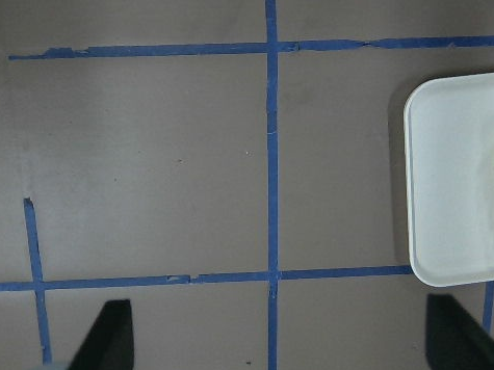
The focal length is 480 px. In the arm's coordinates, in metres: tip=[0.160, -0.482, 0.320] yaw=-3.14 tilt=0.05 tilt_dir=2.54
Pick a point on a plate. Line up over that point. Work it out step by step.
Plate: at (461, 117)
Spot straight below the gripper: (240, 146)
Gap right in the image ≈ 0.223 m
Gap up in the image ≈ 0.023 m
Image right, in the arm's axes = (cos(yaw), sin(yaw)) = (cos(-3.14), sin(-3.14)) = (-1.000, -0.002)
Image up, in the arm's axes = (-sin(yaw), cos(yaw)) = (0.002, -1.000)
Move = gap right × image right + gap up × image up = 0.223 × (-1.000, -0.002) + 0.023 × (0.002, -1.000) = (-0.223, -0.023) m
New position = tip + move = (0.160, -0.482) + (-0.223, -0.023) = (-0.063, -0.505) m
Distance to move = √((-0.223)² + (-0.023)²) = 0.224 m
Already lined up (within 0.02 m)? 0.224 ≥ 0.02, so no
